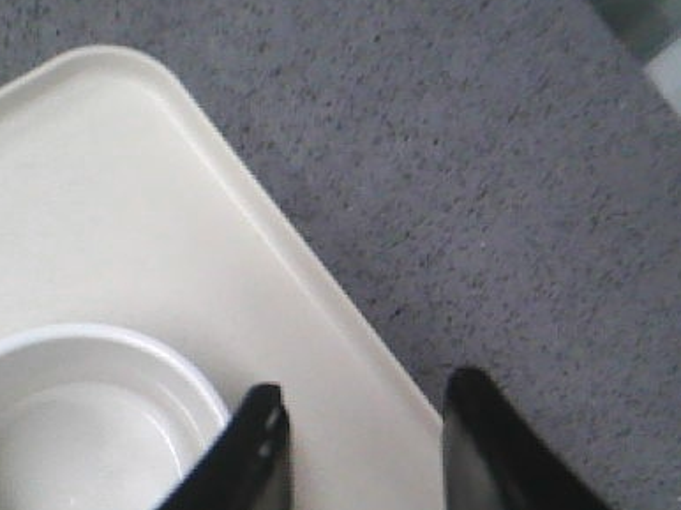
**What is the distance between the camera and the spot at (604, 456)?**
~0.38m

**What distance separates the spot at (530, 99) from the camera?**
~0.42m

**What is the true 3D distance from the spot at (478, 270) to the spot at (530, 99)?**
~0.09m

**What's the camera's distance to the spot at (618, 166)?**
~0.42m

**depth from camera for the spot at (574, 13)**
~0.44m

